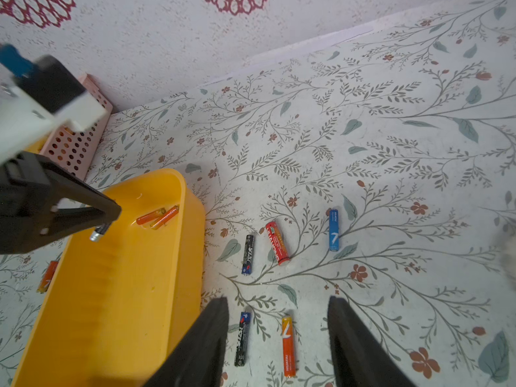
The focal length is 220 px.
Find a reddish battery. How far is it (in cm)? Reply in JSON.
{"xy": [280, 252], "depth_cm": 24.0}
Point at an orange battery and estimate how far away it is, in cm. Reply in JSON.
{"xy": [287, 320], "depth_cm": 21.1}
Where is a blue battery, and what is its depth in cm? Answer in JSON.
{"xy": [333, 211], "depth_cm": 24.7}
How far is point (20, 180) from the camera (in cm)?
16.0
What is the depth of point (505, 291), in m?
0.18
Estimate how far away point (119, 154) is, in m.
0.45
